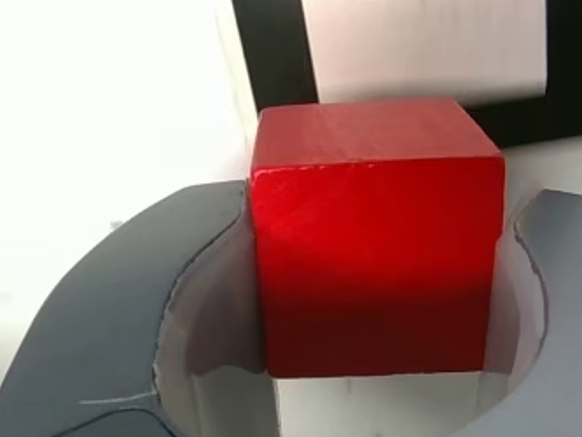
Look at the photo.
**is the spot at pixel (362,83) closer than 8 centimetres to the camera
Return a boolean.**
false

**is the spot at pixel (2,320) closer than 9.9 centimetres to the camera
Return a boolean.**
false

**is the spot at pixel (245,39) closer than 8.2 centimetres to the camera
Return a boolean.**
false

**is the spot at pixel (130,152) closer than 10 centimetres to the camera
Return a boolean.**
false

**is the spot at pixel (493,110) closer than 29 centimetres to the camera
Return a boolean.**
true

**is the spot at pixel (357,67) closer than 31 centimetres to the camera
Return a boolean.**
true

